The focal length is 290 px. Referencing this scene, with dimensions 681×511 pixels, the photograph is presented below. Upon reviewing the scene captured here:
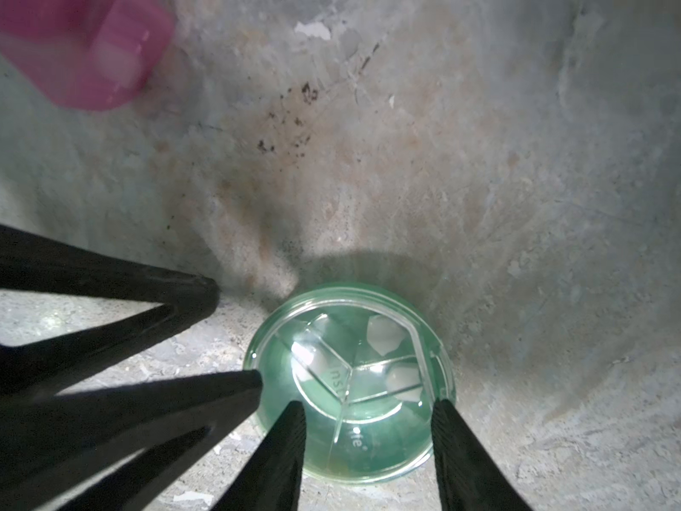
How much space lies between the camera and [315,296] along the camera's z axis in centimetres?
10.6

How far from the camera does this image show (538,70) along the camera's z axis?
8.5cm

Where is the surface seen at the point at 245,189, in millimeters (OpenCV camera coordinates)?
(-35, -23, 109)

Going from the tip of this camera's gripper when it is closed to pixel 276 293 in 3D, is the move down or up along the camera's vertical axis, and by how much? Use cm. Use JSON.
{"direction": "up", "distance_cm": 3.6}

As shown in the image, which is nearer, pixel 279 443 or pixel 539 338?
pixel 279 443

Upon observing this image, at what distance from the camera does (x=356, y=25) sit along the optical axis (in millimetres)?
90

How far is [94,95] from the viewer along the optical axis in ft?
0.343

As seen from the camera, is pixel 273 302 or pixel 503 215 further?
pixel 273 302

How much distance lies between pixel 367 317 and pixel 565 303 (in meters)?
0.074

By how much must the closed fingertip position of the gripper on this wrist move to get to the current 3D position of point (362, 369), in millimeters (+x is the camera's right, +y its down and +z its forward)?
(2, -8, 18)

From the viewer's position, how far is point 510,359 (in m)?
0.111

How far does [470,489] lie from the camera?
0.201 ft

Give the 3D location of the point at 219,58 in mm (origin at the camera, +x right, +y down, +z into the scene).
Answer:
(-40, -61, 99)

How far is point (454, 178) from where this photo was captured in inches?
3.80

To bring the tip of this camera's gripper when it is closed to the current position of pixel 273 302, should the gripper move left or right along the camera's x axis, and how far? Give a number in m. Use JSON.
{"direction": "left", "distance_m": 0.034}

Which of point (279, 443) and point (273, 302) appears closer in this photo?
point (279, 443)

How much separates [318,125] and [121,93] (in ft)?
0.228

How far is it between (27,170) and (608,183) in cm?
21.4

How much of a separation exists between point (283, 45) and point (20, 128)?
0.348 ft

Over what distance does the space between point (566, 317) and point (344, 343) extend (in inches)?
3.32

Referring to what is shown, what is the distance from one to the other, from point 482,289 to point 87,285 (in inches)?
4.92

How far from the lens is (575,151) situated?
0.089m

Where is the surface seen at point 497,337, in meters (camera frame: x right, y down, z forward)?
(0.062, 0.030, 0.109)

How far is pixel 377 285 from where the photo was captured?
0.111 metres

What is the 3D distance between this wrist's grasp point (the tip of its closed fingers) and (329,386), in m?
0.024
